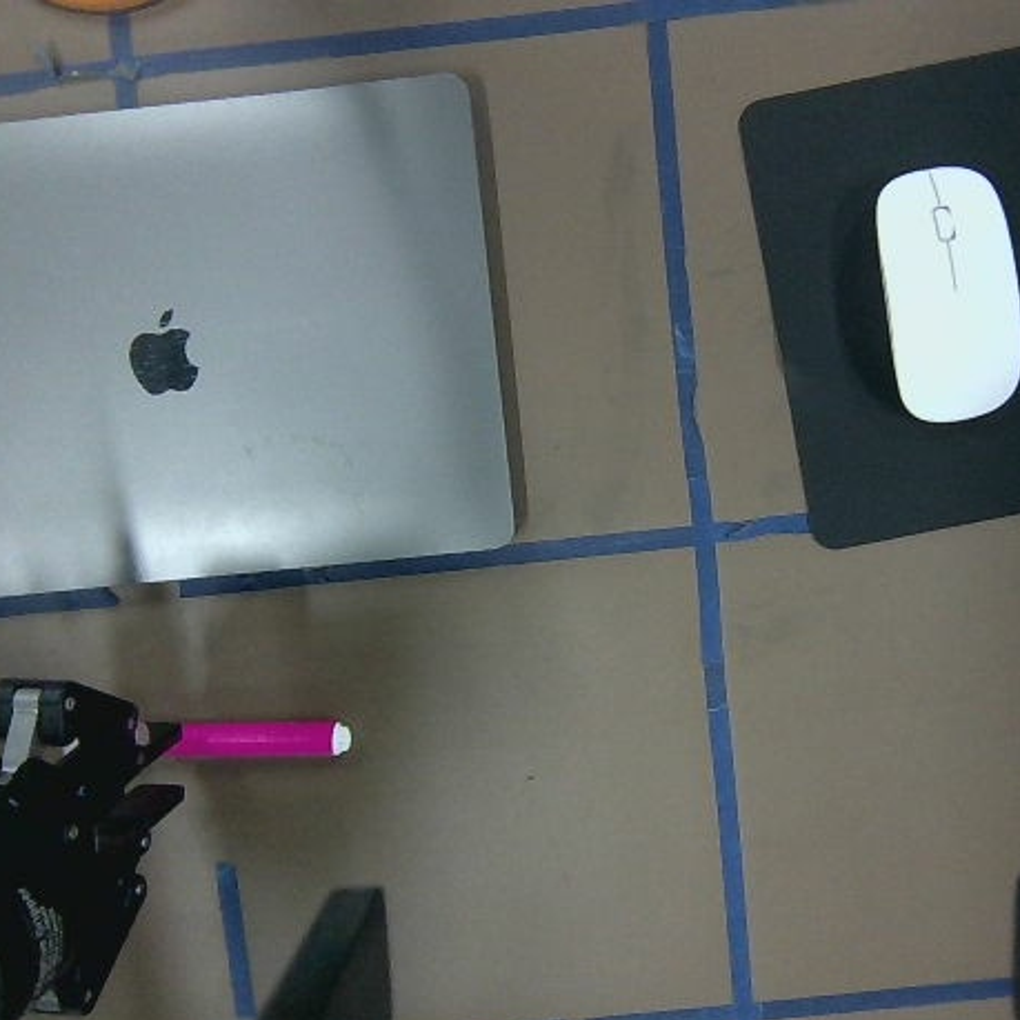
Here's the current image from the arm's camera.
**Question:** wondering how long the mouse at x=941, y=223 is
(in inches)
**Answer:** Looks like 4.4 inches.

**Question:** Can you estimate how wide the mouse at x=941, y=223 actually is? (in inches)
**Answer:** 2.3 inches wide.

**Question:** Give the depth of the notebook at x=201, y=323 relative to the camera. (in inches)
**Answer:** 18.9 inches from the camera.

